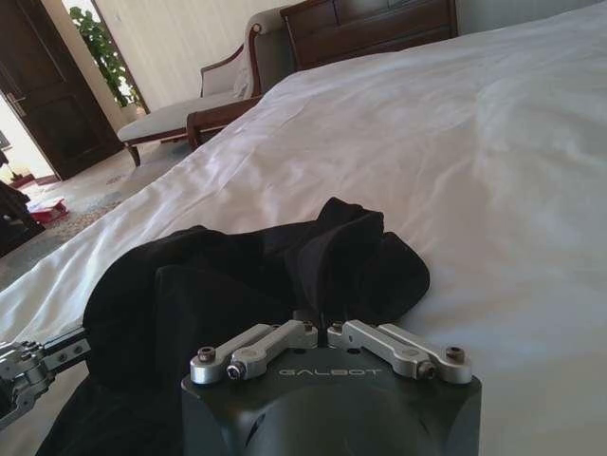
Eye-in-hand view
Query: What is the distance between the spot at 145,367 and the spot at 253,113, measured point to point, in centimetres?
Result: 91.9 centimeters.
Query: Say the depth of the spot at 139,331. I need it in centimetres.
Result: 28.9 centimeters.
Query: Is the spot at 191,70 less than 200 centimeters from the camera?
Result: No.
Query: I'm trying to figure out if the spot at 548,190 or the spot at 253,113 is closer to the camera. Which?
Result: The spot at 548,190.
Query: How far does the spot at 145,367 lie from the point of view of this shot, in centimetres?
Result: 28.2 centimeters.
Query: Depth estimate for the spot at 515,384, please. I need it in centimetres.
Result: 21.2 centimeters.
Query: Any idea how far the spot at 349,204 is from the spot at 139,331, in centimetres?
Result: 19.0 centimeters.
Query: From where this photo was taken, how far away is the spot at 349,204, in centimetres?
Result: 28.5 centimeters.
